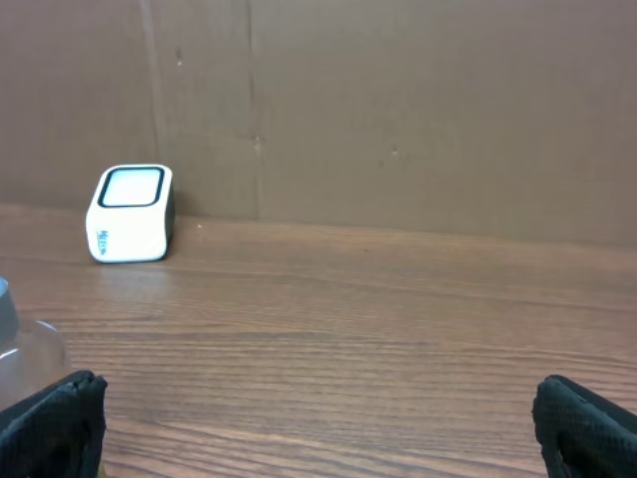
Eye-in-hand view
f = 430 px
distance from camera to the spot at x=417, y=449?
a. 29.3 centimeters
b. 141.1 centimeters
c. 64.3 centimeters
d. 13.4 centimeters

a

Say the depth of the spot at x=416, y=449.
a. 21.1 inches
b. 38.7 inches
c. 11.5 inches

c

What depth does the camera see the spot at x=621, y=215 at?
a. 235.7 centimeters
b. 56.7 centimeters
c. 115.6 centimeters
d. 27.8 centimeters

b

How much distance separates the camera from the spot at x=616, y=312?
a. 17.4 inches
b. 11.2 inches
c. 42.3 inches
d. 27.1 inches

a

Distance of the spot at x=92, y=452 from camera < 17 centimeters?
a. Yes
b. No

a

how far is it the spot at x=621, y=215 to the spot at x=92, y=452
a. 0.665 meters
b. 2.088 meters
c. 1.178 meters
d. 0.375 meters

a

